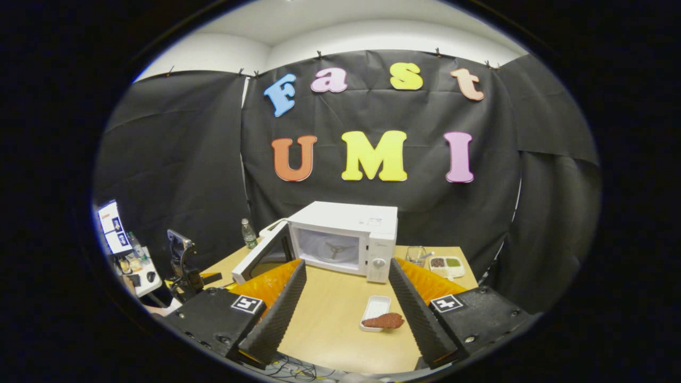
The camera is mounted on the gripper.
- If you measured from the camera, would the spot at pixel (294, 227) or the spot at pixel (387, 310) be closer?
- The spot at pixel (387, 310)
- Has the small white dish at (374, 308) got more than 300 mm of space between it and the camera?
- Yes
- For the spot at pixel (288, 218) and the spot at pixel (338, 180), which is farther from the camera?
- The spot at pixel (338, 180)
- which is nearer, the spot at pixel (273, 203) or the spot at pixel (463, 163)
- The spot at pixel (463, 163)
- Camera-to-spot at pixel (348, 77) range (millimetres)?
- 833 mm
